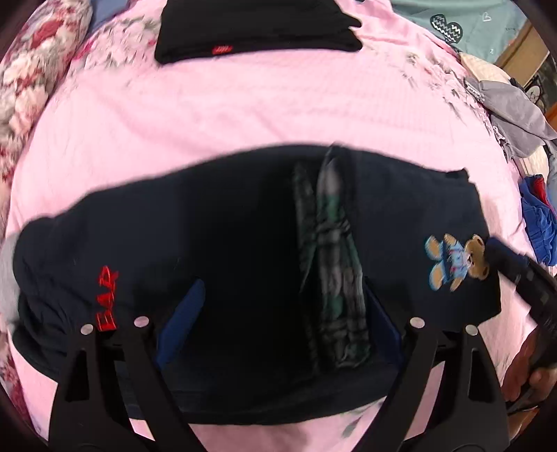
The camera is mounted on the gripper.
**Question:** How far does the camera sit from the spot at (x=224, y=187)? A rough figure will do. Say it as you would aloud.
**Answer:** twelve centimetres

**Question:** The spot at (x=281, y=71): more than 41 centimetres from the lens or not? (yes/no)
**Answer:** no

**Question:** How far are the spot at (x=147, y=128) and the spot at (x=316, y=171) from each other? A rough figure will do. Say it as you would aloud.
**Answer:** fifteen centimetres

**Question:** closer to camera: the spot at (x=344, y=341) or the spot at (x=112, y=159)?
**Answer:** the spot at (x=344, y=341)

